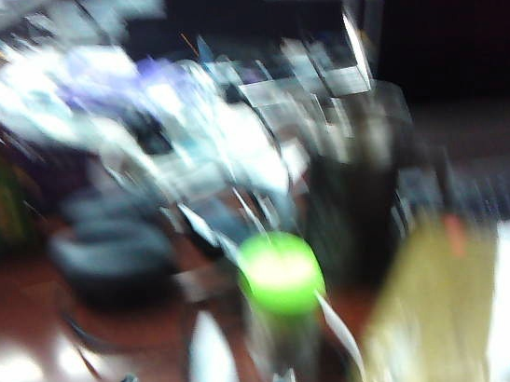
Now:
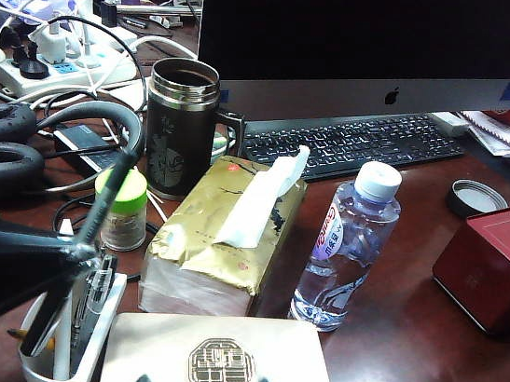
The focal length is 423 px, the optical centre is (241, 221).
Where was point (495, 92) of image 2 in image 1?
out of view
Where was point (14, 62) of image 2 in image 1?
[136, 142]
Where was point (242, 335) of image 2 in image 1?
out of view
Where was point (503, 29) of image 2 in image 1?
out of view
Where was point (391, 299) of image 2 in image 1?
out of view
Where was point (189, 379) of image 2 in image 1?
out of view
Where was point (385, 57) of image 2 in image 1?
out of view
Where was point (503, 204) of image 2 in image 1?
out of view
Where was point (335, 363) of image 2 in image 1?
out of view
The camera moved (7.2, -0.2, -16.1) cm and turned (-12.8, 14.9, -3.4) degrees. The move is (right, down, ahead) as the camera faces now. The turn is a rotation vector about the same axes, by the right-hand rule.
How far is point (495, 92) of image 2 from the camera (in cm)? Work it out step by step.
Same point in image 1: out of view, so can't triangulate
Estimated depth ~ 74.9 cm
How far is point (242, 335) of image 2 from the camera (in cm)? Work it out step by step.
Same point in image 1: out of view, so can't triangulate
Estimated depth ~ 30.6 cm
